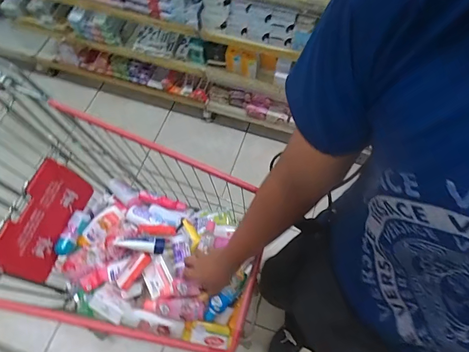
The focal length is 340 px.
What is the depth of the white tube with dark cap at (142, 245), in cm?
81.5
